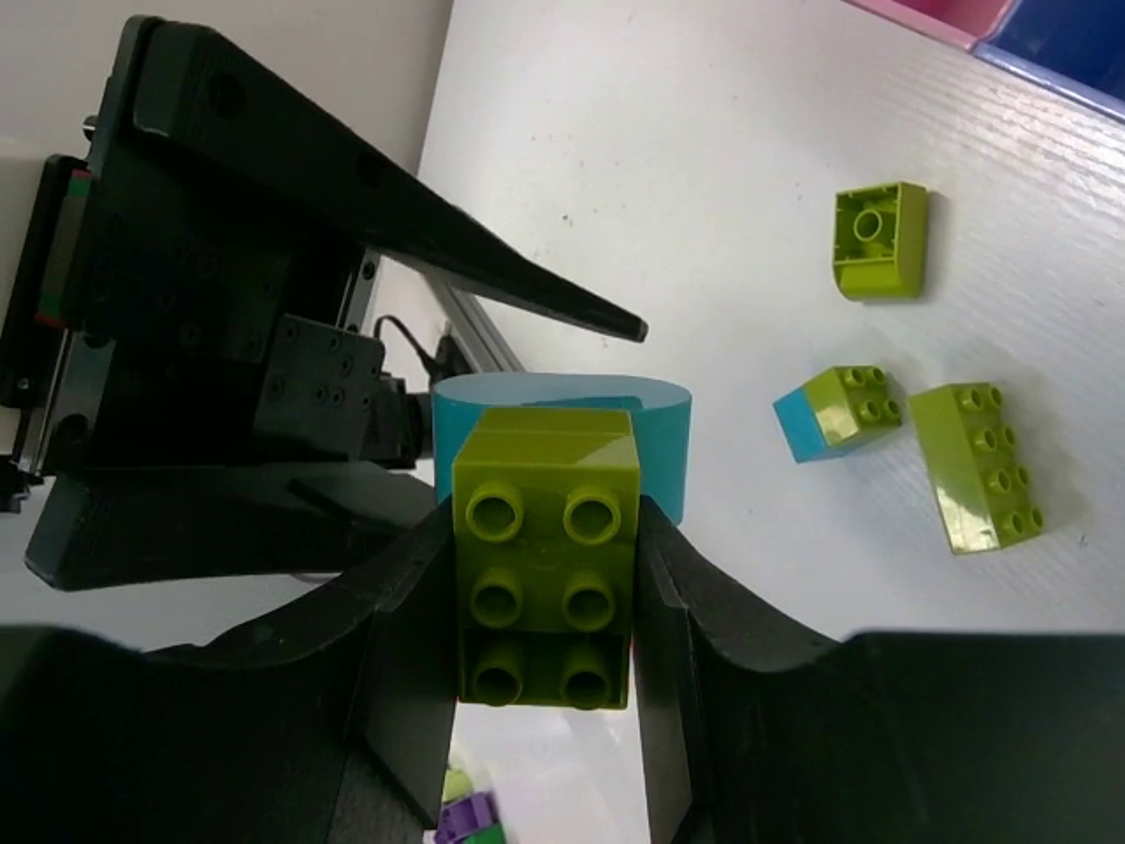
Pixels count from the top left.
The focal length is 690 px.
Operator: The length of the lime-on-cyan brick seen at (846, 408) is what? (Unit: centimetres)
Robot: 5.0 centimeters
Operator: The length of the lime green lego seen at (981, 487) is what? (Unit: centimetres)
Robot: 6.1 centimeters
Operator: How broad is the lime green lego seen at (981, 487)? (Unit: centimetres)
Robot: 3.4 centimeters
